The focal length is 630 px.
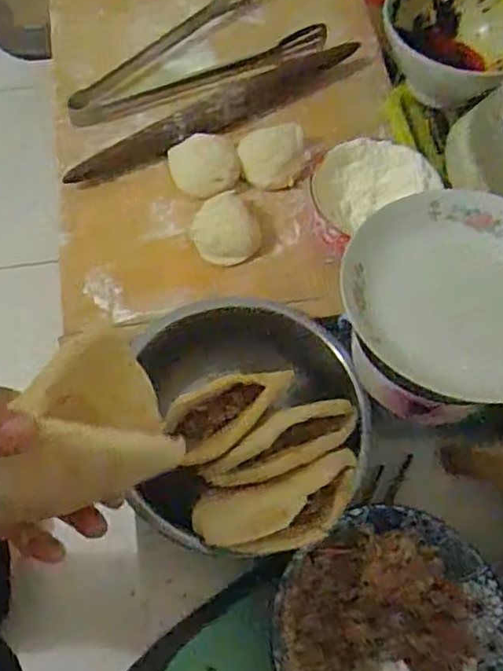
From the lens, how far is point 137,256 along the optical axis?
579mm

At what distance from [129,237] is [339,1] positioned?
1.371ft

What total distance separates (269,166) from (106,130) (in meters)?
0.191

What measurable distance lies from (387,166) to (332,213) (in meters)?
0.065

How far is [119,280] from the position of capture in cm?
56.7

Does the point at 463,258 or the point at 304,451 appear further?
the point at 463,258

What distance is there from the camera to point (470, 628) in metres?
0.439

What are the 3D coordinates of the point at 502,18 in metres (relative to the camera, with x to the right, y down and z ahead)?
(0.238, -0.300, 0.598)

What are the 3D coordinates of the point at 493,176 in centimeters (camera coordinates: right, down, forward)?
(20.6, -13.5, 53.6)

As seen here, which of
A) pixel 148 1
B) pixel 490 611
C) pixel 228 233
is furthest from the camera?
pixel 148 1

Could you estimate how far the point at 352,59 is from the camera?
70.8cm

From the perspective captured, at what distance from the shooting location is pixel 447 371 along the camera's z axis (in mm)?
545

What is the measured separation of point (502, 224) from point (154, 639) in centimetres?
42.5

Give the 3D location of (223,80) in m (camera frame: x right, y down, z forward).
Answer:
(-0.029, -0.269, 0.664)

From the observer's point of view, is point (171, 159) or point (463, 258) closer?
point (463, 258)

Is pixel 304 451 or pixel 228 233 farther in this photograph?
pixel 228 233

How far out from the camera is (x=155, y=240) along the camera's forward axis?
23.06 inches

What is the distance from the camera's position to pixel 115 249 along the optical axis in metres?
0.580

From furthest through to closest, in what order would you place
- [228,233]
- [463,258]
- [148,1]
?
[148,1], [228,233], [463,258]

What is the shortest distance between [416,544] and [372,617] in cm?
6.0

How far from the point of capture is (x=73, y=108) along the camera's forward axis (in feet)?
2.118

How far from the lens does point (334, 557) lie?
0.453 metres

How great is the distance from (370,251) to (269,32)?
0.375m
